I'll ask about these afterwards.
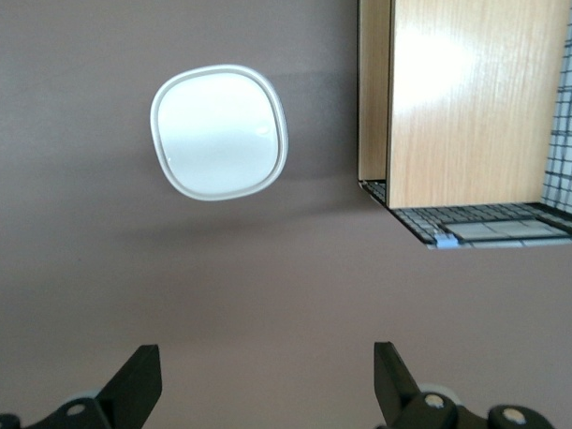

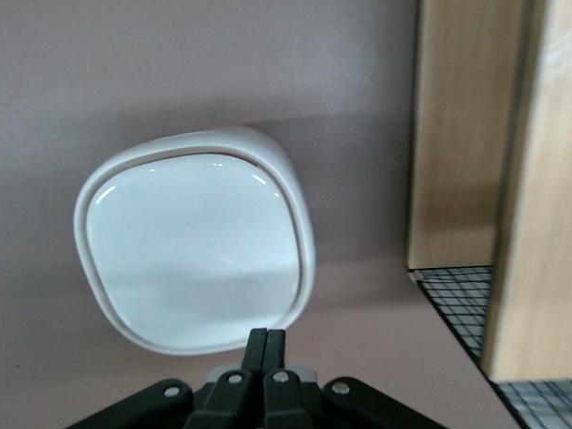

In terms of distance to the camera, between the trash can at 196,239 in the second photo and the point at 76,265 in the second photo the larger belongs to the point at 76,265 in the second photo.
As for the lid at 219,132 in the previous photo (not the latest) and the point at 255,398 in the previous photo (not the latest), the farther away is the point at 255,398 in the previous photo (not the latest).
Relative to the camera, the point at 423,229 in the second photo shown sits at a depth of 33.1cm.
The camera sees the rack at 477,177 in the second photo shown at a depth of 31.6cm.
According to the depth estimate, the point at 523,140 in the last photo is 16.5cm from the camera.
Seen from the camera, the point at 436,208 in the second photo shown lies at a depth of 32.4cm.
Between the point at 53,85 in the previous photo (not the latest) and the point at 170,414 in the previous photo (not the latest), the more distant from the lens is the point at 170,414 in the previous photo (not the latest).
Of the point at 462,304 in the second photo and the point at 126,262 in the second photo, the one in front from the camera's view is the point at 126,262 in the second photo.
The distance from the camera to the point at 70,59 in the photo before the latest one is 46.9cm.
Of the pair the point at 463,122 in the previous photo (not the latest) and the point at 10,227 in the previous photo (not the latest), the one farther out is the point at 10,227 in the previous photo (not the latest).
